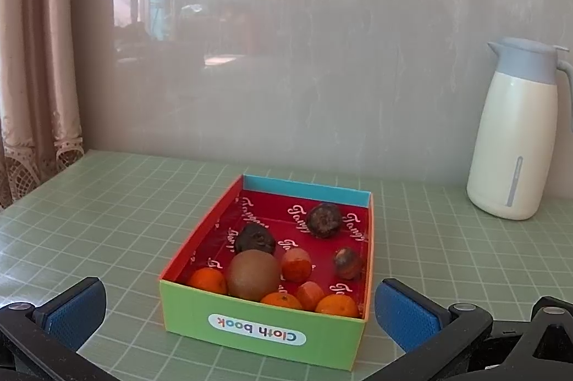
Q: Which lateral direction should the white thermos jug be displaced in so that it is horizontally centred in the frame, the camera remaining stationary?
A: left
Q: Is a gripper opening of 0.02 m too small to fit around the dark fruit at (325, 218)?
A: yep
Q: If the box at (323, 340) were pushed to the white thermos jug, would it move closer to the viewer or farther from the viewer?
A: farther
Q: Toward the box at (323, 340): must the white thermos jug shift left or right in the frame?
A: left
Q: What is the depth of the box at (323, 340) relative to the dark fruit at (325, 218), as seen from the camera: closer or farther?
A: closer
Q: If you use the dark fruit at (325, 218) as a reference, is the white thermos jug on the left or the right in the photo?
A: right
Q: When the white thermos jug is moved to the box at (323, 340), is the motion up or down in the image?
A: down
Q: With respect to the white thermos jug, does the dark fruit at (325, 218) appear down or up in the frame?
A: down
